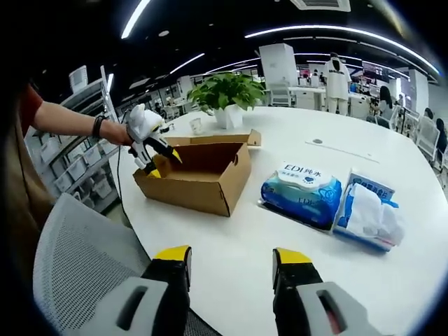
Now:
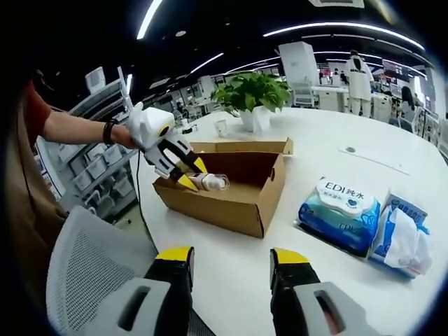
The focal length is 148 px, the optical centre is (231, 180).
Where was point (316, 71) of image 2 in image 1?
[295, 72]
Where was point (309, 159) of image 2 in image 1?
[276, 151]
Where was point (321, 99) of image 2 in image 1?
[298, 99]
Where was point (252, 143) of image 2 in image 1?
[222, 136]
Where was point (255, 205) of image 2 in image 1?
[218, 183]
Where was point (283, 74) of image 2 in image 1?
[262, 75]
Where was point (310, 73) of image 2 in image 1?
[289, 74]
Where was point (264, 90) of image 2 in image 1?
[238, 90]
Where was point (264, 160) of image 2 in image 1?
[231, 149]
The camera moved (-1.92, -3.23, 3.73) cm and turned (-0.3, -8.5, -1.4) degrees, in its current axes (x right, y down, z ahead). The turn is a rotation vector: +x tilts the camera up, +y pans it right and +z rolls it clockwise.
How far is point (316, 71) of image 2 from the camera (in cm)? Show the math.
Same point in image 1: (295, 72)
Lens distortion: too large to triangulate
Depth ≈ 340.7 cm
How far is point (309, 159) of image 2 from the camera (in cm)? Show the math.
Same point in image 1: (276, 151)
Lens distortion: too large to triangulate
Depth ≈ 40.0 cm
